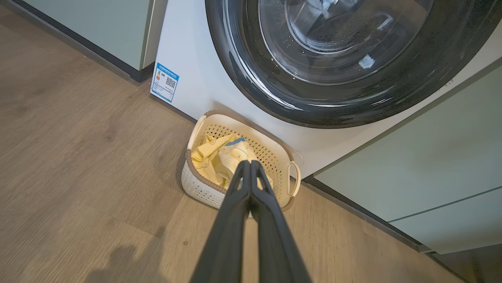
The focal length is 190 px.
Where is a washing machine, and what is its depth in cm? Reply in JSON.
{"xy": [324, 67], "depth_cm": 42.7}
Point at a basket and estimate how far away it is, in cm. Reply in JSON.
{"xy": [218, 123], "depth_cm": 53.9}
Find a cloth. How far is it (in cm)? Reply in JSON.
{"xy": [237, 152], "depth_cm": 44.4}
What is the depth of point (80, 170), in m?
0.421
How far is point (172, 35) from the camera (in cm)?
44.6
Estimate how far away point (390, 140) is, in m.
0.485
